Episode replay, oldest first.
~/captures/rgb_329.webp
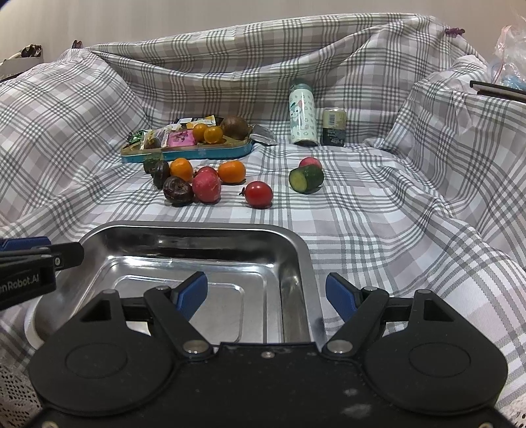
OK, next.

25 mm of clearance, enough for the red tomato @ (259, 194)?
no
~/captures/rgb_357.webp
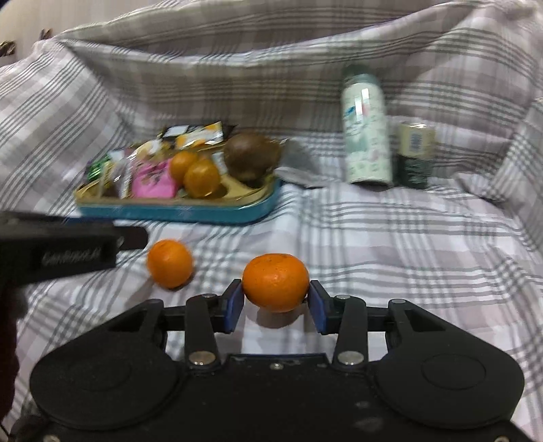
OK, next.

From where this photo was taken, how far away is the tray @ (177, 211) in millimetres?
Roughly 262 mm.
